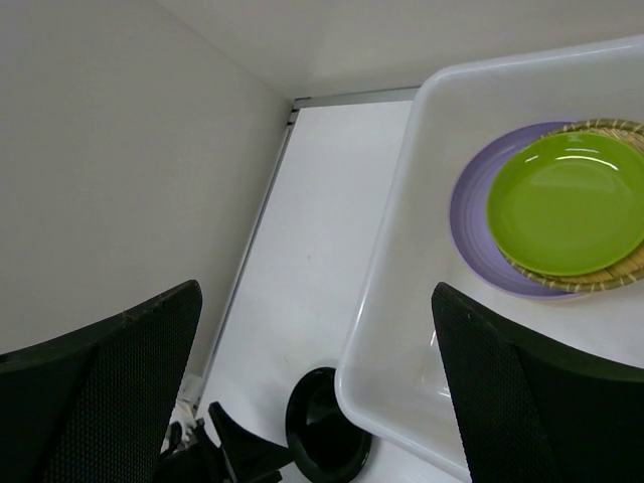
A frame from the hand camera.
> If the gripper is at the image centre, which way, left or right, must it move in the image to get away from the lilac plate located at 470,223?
left
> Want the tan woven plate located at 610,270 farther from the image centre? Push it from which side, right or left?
left
